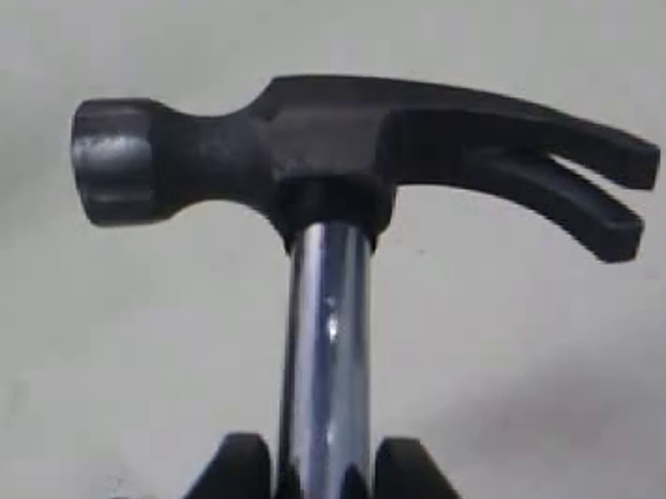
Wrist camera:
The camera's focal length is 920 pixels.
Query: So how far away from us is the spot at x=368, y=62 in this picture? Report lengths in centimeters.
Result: Roughly 36.7 cm
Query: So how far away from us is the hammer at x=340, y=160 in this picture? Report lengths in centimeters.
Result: Roughly 13.3 cm
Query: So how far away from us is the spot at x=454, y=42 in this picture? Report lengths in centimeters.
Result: Roughly 35.6 cm
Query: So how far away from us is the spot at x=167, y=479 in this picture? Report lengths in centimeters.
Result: Roughly 33.8 cm
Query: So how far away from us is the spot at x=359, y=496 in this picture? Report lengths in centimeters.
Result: Roughly 11.2 cm
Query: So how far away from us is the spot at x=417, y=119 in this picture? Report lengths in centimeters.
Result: Roughly 14.1 cm
